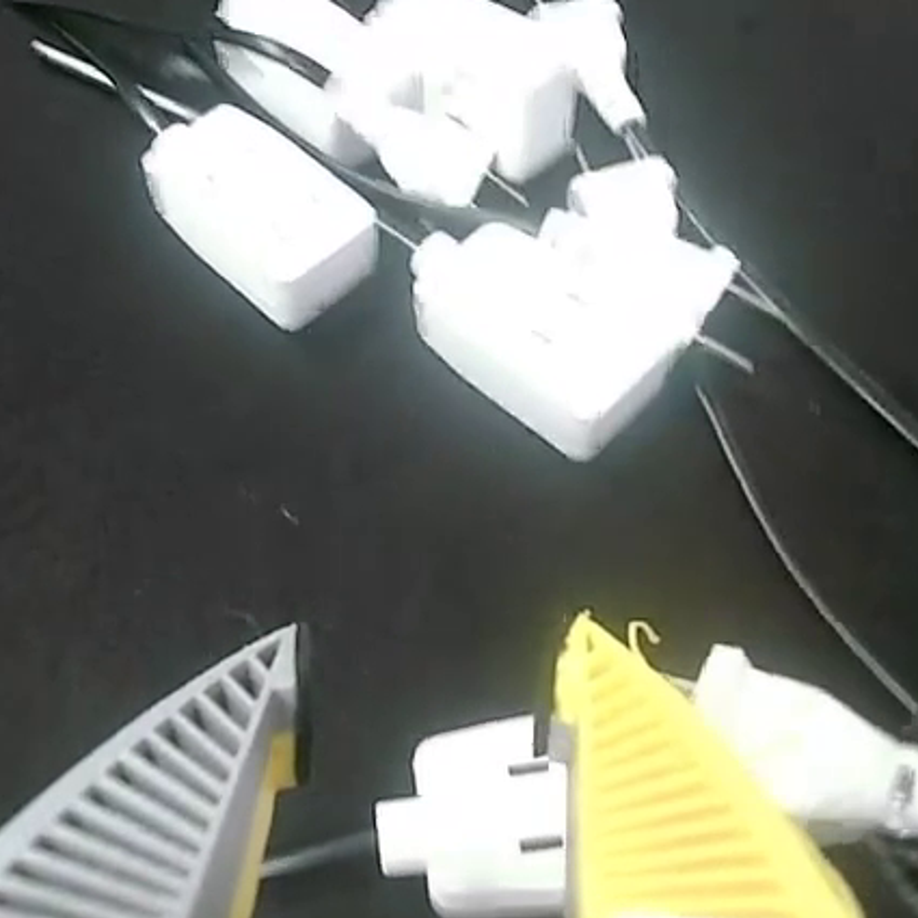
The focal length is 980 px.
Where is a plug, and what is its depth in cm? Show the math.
Pixel: (262, 214)
Opposite edges: (166, 128), (350, 288)
Size in the image = √((350 − 166)² + (288 − 128)²) = 244 px
Physical size ≈ 5.6 cm
Depth = focal length × physical size / size in the image = 980 × 5.6 / 244 = 22.5 cm
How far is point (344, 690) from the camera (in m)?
0.179
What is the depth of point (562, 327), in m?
0.198
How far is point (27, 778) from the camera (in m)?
0.170
